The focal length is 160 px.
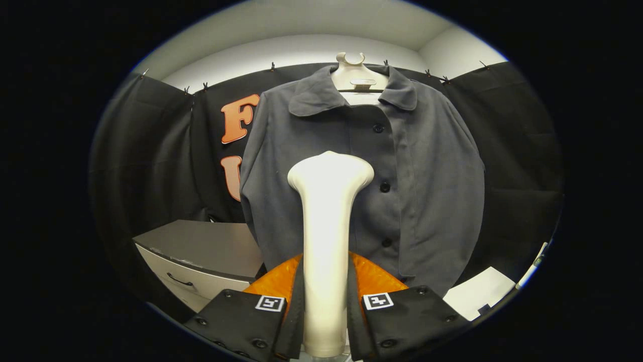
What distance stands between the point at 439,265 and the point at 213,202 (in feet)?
4.66

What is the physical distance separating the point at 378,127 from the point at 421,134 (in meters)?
0.10

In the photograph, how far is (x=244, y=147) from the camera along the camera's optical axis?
99.8cm

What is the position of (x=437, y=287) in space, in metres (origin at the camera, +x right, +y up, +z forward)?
(0.249, -0.254, 0.231)

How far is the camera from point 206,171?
1.04 meters

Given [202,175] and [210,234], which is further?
[202,175]

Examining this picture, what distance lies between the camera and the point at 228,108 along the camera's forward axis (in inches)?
38.15

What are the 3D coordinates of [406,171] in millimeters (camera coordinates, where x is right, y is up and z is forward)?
(139, 31, 257)

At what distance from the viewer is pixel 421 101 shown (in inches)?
10.42

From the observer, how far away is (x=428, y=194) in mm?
258

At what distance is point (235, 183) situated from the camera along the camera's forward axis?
3.427 feet

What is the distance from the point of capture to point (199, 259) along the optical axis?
0.28 metres

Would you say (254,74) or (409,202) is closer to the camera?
(409,202)

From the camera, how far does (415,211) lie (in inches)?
10.13

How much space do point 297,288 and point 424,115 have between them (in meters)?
0.37

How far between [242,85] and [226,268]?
1411 millimetres

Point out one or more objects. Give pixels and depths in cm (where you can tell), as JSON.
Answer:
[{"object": "black cloth wall", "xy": [507, 150]}, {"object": "single shirt", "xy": [402, 171], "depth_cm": 25.7}]

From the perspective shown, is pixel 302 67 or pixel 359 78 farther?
pixel 302 67
